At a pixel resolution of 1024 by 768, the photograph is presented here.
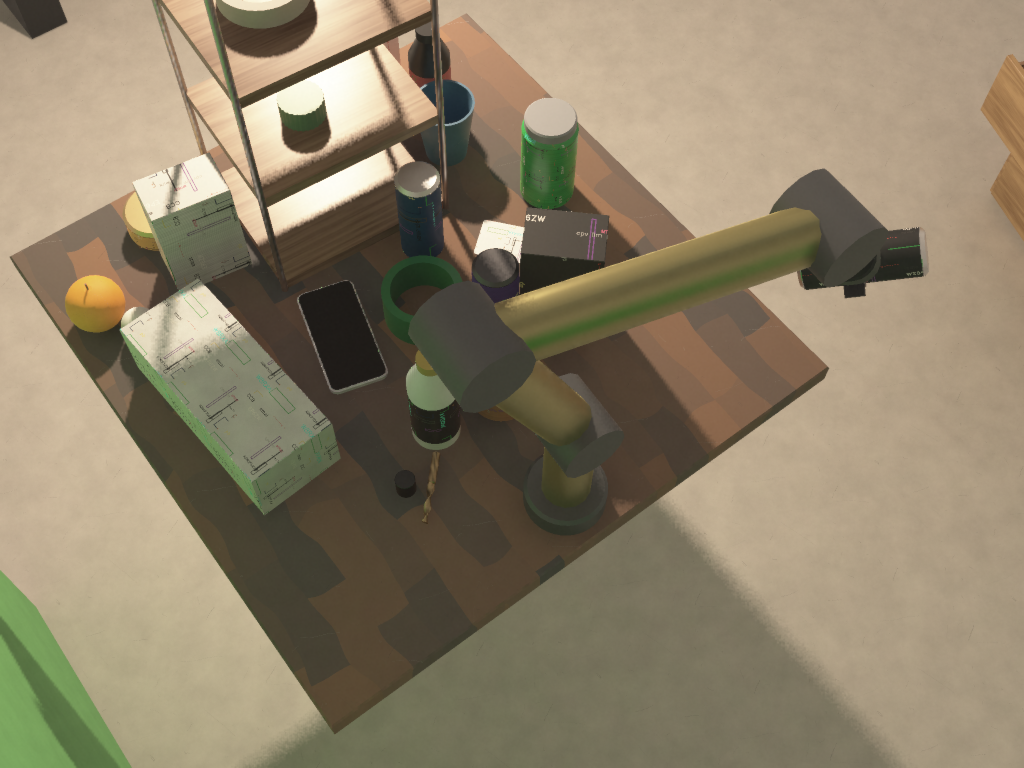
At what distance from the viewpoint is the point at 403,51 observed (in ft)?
5.560

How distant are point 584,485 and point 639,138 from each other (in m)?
1.601

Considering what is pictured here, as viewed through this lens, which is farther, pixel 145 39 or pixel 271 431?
pixel 145 39

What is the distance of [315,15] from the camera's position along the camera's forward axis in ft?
4.161

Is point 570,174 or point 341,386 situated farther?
point 570,174

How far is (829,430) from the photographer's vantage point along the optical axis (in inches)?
93.60

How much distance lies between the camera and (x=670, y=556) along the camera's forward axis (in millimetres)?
2246

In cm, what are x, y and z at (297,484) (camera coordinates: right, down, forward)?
(-23.6, 11.1, 135.4)

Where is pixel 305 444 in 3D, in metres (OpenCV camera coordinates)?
(-0.219, 0.064, 1.302)

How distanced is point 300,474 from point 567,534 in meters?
0.298

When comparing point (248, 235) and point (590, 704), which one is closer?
point (248, 235)

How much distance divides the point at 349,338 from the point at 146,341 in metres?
0.232

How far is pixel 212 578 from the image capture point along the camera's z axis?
2.215 metres

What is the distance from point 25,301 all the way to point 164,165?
1.395ft

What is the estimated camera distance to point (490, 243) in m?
1.534

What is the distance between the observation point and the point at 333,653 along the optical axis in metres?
1.275

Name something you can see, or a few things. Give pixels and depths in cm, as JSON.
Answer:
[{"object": "phone", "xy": [342, 337], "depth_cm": 145.5}, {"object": "can", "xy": [419, 209], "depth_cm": 142.6}]

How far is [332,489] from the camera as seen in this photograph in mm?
1367
